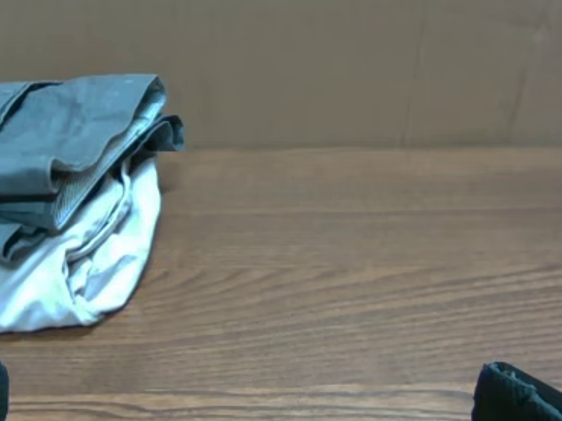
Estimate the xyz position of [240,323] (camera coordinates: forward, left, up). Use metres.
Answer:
(0.354, 0.030, -0.081)

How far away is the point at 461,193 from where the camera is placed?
0.546 metres

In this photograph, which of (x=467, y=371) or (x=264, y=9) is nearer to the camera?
(x=467, y=371)

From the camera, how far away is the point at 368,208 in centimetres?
50.7

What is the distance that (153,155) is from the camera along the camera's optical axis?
48.6 cm

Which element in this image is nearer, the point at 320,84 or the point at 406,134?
the point at 320,84

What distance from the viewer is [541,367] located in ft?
1.100

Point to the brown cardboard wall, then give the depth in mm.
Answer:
(393, 40), 583 mm

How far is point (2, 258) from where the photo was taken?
11.36 inches

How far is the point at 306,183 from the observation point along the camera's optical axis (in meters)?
0.548

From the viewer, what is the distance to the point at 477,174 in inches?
23.09

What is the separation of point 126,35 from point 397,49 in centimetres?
31.5

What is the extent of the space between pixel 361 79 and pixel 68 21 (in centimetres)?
34.4

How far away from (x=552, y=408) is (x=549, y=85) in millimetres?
663

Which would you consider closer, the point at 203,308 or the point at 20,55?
the point at 203,308

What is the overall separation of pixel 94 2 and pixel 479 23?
0.439 m

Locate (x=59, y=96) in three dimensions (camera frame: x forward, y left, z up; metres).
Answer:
(0.425, 0.198, 0.102)

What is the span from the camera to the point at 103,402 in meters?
0.288
